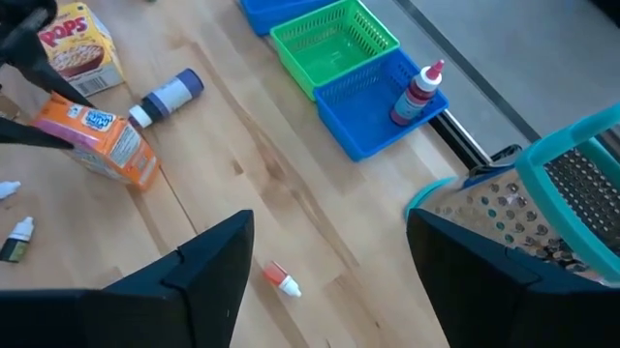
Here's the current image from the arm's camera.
Between the purple bottle @ (170, 95) and pixel (494, 142), which is further from where the shot was taken?
Answer:
It's pixel (494, 142).
I need the actual distance from the red bottle @ (418, 92) to pixel (135, 265), not the on-screen one. (Unit: inches)
Answer:
approx 15 in
am i right that pixel (560, 250) is further from camera than pixel (135, 265)
Answer:
No
distance camera the yellow-red box @ (83, 43)
(Unit: inches)
Answer:
The yellow-red box @ (83, 43) sits about 16 in away.
Range to the red bottle @ (418, 92)? (Unit: inches)
Answer:
About 15 in.
Estimate depth: pixel (337, 95). (Unit: inches)
Answer:
About 17 in from the camera.
